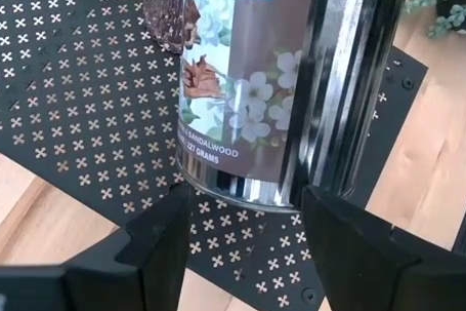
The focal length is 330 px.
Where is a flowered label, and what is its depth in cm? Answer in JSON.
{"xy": [242, 43], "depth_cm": 11.0}
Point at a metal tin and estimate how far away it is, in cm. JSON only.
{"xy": [314, 20], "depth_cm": 10.4}
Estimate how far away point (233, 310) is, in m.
0.331
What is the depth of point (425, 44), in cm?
42.5
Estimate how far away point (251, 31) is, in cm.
10.7
